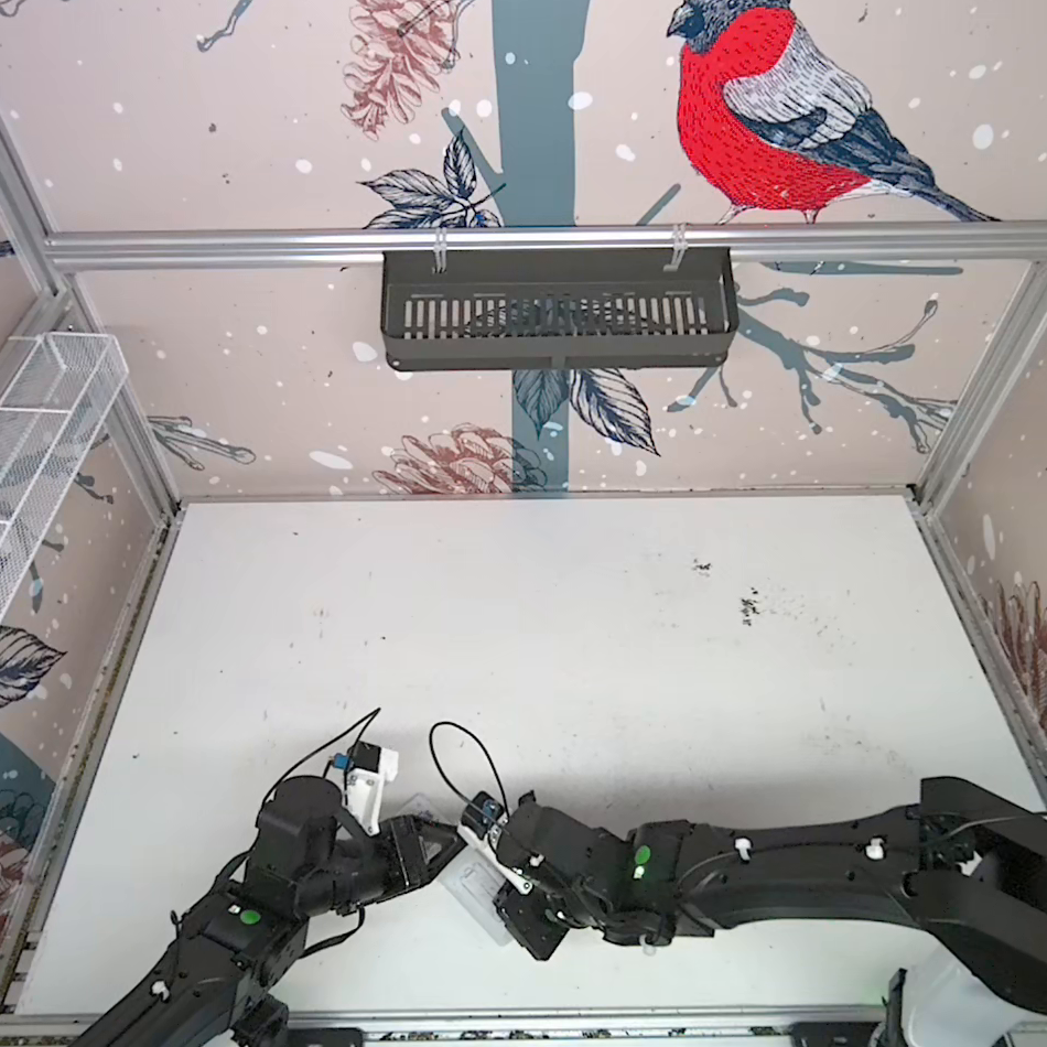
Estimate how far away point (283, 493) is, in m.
1.305
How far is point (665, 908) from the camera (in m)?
0.589
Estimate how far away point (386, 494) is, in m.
1.302
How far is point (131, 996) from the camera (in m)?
0.544
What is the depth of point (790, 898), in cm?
53.0
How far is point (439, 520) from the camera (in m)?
1.240
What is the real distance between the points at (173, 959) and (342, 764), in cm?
23.6
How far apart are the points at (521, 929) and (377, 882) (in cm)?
13.8
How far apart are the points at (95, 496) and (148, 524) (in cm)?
17.4
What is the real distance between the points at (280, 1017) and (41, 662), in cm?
55.2
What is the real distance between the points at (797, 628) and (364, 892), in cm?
67.0
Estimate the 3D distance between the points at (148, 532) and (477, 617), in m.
0.579
